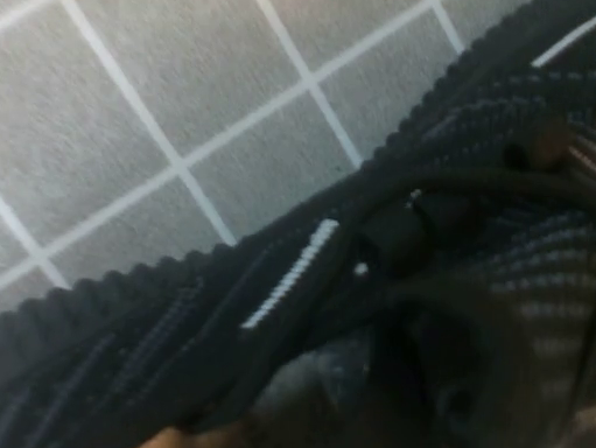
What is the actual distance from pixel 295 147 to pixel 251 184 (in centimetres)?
1.5

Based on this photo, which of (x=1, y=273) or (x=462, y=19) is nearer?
(x=1, y=273)

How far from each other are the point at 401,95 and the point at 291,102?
0.098ft

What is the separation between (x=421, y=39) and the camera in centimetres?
18.5

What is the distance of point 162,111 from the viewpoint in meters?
0.17

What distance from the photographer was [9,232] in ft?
0.54

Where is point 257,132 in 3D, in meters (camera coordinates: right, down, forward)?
(-0.010, -0.023, 0.176)

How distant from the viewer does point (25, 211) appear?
16.3 cm

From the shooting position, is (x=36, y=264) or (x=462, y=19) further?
(x=462, y=19)

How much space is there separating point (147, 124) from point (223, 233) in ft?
0.11

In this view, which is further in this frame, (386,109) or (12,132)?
(386,109)

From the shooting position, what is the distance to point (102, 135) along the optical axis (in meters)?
0.17

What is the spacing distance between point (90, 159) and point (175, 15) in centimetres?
3.9

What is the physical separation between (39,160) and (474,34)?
11.5 centimetres

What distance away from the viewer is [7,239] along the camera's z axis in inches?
6.42

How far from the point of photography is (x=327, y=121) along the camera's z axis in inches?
7.09

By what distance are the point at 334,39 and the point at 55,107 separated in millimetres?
70

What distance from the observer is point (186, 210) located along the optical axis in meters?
0.17

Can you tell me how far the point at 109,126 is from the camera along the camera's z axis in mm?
166

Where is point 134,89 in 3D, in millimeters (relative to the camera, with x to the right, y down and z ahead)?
(-39, -32, 167)

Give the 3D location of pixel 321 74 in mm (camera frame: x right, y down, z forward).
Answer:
(6, -38, 179)
